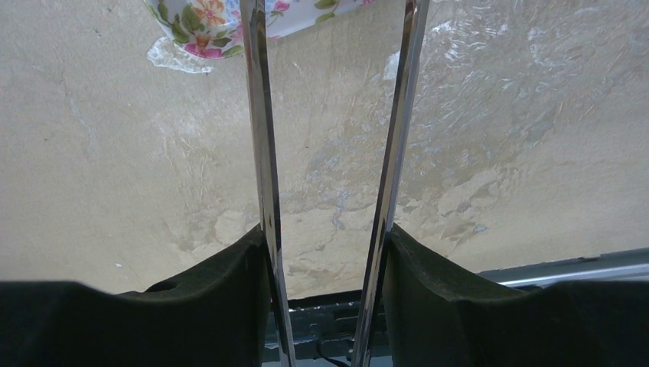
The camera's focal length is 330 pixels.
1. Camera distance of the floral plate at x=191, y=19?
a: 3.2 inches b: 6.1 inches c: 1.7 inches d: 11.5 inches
b: 6.1 inches
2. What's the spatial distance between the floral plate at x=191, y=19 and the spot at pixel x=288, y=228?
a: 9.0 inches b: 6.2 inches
b: 6.2 inches
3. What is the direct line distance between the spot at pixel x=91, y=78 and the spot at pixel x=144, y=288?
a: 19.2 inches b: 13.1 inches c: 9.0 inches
c: 9.0 inches
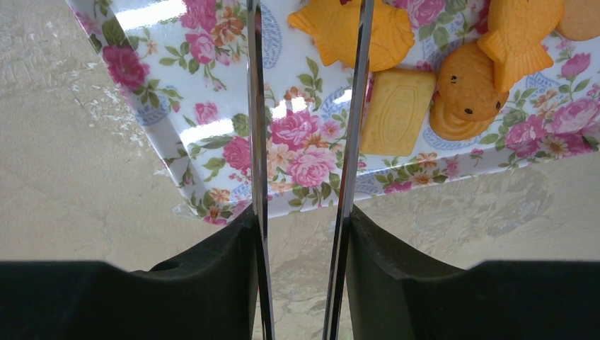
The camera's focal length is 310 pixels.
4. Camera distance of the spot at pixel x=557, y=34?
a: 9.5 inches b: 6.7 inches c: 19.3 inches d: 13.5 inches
b: 6.7 inches
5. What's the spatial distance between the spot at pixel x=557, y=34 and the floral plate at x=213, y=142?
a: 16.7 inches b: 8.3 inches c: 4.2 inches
b: 8.3 inches
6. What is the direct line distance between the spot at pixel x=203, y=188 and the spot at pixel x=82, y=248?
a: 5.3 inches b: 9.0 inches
a: 5.3 inches
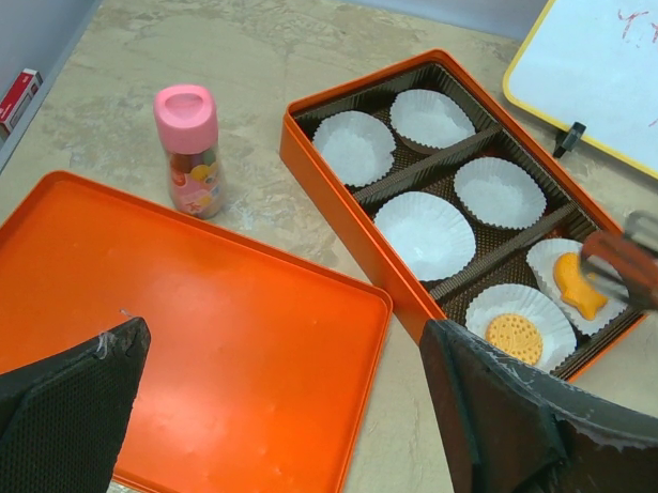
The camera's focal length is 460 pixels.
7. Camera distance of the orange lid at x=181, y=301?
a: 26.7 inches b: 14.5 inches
b: 14.5 inches
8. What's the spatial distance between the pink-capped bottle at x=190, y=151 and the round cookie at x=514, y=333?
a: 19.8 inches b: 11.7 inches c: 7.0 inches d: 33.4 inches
b: 11.7 inches
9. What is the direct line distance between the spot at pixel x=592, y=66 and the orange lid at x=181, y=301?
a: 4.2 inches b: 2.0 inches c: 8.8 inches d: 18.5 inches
d: 18.5 inches
